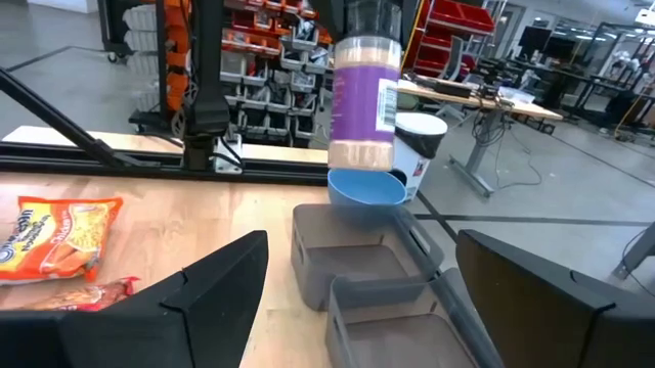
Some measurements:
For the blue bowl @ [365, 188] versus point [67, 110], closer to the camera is the blue bowl @ [365, 188].
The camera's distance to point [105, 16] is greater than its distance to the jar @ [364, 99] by 2.8 m.
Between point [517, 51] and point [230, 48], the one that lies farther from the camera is point [517, 51].
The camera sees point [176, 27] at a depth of 2.3 m.
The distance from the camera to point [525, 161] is 3.8 m.
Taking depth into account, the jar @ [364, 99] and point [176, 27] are 2.5 m apart.
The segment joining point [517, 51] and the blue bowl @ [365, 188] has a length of 5.5 m.
